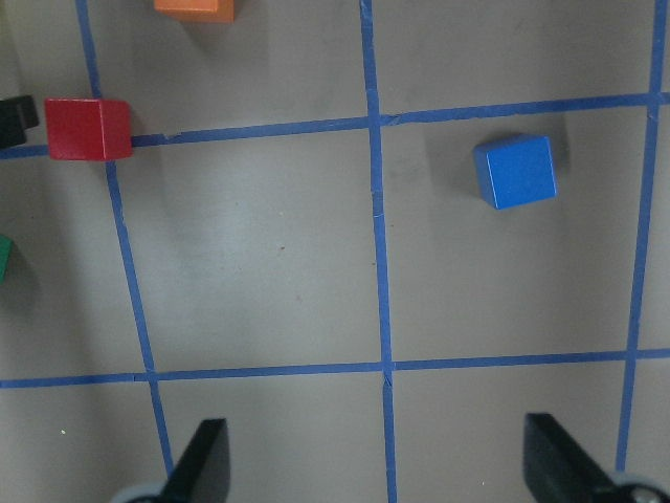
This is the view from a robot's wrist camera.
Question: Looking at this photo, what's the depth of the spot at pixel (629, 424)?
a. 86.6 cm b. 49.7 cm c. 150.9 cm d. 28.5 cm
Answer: b

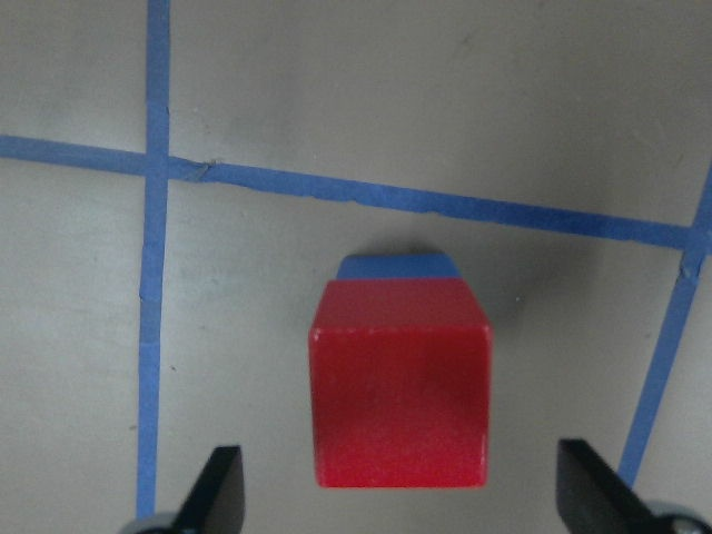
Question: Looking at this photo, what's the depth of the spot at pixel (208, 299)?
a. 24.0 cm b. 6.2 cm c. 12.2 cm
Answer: a

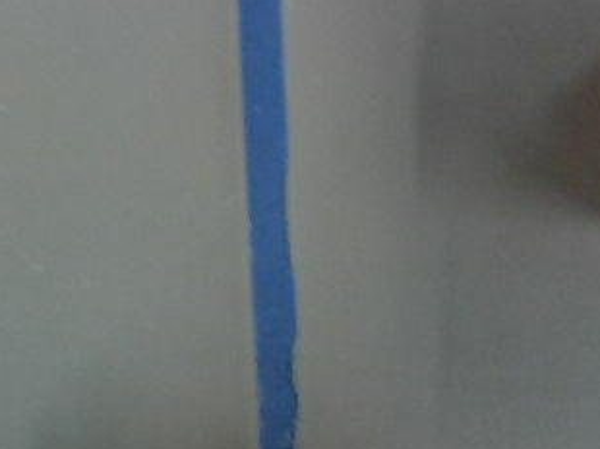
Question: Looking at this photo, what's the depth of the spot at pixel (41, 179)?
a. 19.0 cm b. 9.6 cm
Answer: a

